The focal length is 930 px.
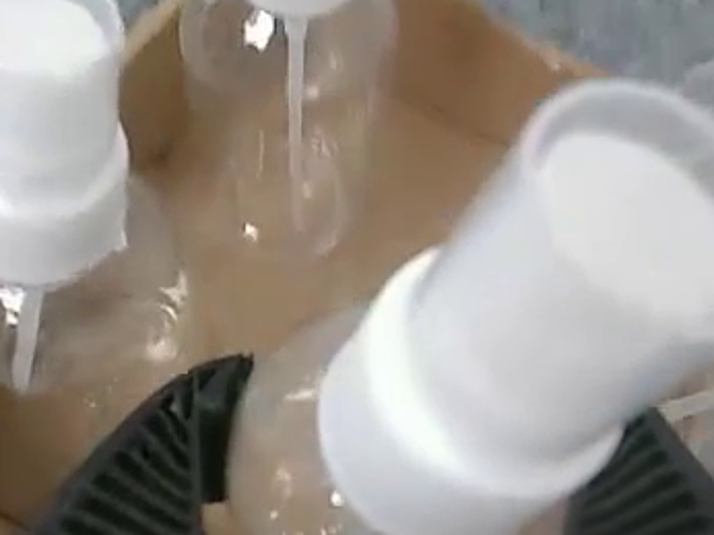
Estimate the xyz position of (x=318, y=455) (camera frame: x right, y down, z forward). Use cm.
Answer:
(-0.4, 2.1, 10.6)

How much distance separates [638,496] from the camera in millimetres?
102

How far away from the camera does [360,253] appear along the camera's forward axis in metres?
0.327

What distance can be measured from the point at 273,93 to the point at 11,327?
0.276 ft

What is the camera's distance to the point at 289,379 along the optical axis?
112mm

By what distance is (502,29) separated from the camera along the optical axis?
0.302m

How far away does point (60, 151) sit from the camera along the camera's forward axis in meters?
0.167

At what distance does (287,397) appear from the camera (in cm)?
11.0

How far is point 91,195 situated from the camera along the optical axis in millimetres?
178

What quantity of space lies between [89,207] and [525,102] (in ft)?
0.616

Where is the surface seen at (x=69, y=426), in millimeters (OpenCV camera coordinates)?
(-82, 45, 279)

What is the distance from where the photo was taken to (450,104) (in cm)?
34.1

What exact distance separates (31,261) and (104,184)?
0.065 feet

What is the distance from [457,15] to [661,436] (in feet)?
0.726

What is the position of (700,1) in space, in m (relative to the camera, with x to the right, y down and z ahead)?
(0.144, -0.112, 0.375)

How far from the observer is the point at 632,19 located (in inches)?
14.52
